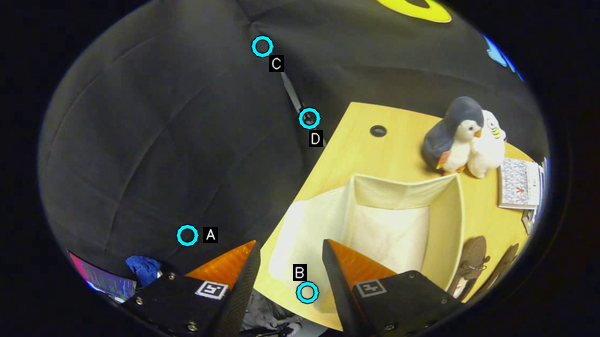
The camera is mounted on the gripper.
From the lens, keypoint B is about 30.3 centimetres away.
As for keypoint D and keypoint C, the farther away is keypoint D.
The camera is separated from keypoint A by 62.3 centimetres.
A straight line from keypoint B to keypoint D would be 97.5 centimetres long.
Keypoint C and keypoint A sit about 101.5 centimetres from each other.
